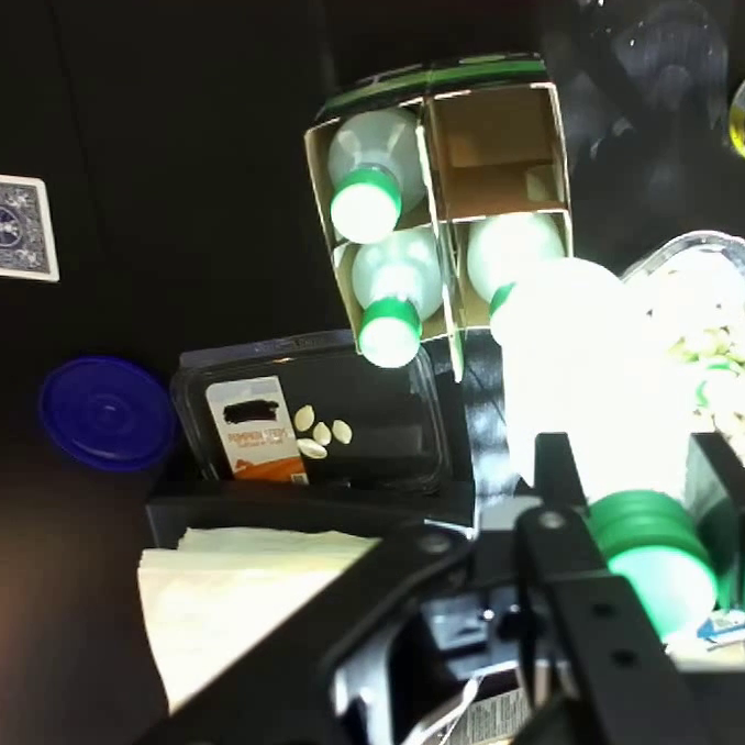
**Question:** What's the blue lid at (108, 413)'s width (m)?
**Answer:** 0.092

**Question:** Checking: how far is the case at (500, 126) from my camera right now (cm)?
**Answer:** 36.2

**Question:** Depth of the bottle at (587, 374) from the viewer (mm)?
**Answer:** 195

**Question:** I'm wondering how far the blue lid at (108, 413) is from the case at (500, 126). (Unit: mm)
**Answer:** 348

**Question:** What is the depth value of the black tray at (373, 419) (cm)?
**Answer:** 54.4

